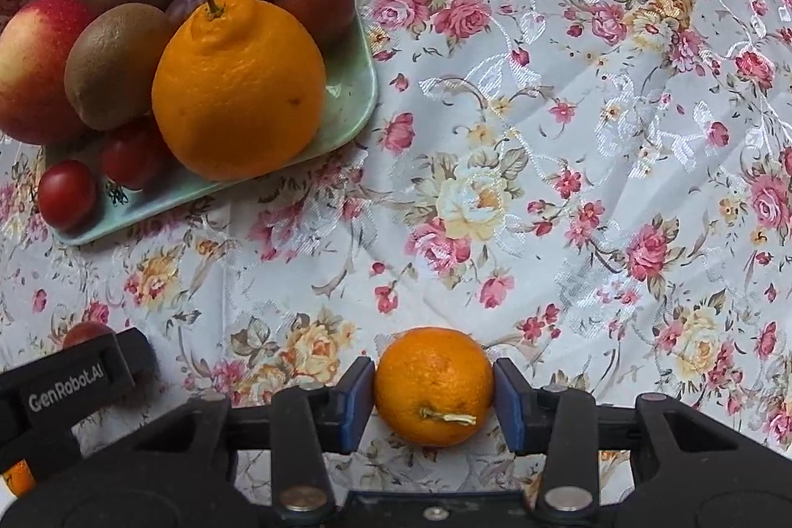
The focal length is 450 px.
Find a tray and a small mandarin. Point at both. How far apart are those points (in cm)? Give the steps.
Tray: at (349, 104), depth ≈ 17.5 cm
Small mandarin: at (433, 385), depth ≈ 12.2 cm
Offset across the image ≈ 10.4 cm
Depth offset = 17.5 - 12.2 = 5.3 cm
Straight-line distance = √(offset across the image² + depth offset²) = √(10.4² + 5.3²) = 11.7 cm
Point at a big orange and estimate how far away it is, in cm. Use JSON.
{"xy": [239, 84], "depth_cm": 12.1}
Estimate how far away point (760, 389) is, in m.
0.173
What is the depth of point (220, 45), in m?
0.115
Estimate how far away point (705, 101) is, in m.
0.185
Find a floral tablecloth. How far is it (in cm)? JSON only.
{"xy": [638, 163], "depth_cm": 18.1}
